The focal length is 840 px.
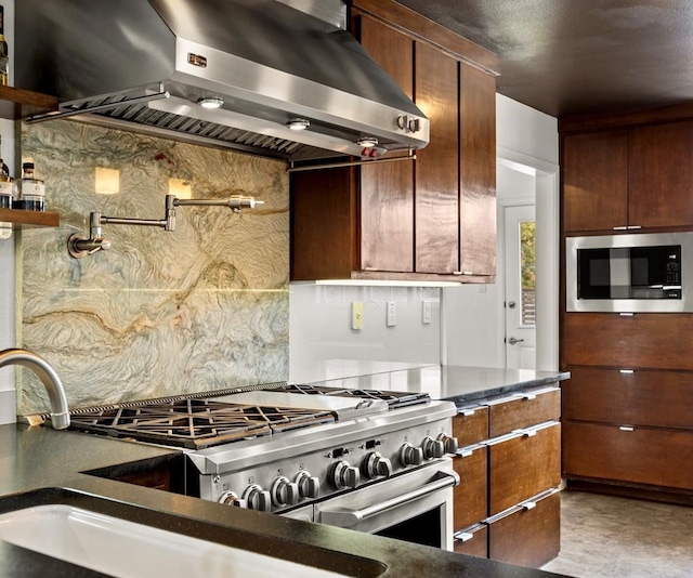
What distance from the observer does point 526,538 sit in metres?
3.49

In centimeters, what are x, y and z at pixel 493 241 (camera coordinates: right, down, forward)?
(69, -22, 391)

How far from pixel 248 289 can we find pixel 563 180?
2919mm

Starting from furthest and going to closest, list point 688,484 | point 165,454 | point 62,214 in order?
point 688,484
point 62,214
point 165,454

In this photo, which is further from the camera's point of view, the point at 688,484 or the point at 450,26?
the point at 688,484

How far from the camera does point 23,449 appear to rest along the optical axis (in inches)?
75.7

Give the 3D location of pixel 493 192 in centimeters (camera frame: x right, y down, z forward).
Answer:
(69, -45, 393)

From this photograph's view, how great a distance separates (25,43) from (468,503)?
83.2 inches

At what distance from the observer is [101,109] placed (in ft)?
7.20

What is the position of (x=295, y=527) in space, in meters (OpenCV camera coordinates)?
(-0.07, 0.34, 1.20)

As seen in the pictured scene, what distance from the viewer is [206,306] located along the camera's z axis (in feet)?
9.37

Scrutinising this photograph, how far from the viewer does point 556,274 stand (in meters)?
5.26

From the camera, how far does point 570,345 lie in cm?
521

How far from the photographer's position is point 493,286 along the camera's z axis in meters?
6.53

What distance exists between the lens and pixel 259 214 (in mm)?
3088

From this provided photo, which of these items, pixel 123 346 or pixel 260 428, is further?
pixel 123 346

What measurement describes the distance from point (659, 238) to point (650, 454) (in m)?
1.27

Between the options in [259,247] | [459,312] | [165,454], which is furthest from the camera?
[459,312]

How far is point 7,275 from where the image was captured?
2295 millimetres

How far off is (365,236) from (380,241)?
0.33 ft

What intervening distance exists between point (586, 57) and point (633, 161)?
4.35 ft

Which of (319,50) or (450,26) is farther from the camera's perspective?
(450,26)

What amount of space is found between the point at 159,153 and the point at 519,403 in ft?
5.71
